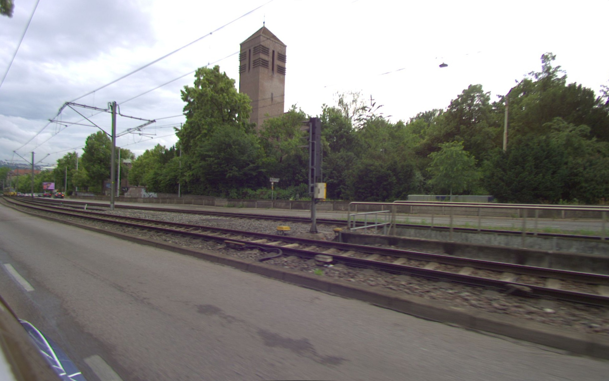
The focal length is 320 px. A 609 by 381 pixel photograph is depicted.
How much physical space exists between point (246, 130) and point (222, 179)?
8307mm

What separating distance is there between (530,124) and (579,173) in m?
11.6

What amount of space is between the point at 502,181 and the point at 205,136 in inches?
1230

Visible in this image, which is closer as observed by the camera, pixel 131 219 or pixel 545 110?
pixel 131 219

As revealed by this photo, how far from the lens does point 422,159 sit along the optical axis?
4759 cm

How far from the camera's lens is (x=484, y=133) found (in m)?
38.8

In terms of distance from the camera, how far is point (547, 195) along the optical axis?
70.7 ft

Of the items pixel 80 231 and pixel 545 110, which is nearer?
pixel 80 231

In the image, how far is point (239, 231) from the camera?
1222 cm

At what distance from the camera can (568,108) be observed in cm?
2944

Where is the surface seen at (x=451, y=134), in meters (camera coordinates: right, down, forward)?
(20.69, -7.33, 43.21)

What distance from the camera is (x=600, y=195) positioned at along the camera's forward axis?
2101 cm

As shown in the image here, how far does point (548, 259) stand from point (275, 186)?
34.2 metres

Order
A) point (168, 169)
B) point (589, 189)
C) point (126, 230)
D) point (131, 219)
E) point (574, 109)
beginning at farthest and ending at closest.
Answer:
point (168, 169)
point (574, 109)
point (589, 189)
point (131, 219)
point (126, 230)

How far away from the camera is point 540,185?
21451mm

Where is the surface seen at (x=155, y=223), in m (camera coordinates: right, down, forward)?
(-6.68, 1.54, 14.68)

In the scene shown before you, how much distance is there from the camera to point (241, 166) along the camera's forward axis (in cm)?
3511

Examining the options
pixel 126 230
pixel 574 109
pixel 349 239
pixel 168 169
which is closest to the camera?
pixel 349 239

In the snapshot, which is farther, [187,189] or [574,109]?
[187,189]

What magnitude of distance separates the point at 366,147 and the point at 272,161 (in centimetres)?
1590

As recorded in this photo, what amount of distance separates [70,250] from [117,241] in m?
1.61

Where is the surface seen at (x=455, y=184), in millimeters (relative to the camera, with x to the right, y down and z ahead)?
(12769, -408, 26050)

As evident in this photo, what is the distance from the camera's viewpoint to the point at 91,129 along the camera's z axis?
22351mm
